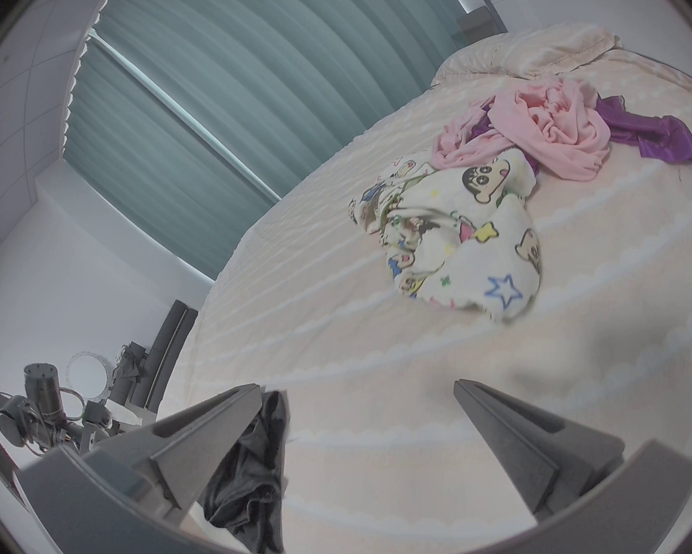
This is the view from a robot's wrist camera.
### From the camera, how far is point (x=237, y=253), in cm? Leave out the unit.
122.6

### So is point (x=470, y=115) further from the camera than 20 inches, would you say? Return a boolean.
false

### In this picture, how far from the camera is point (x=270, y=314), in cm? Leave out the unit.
42.9

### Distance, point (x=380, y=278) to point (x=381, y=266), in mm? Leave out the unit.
22

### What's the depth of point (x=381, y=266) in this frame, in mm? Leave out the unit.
286

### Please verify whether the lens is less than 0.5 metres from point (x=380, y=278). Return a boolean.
true

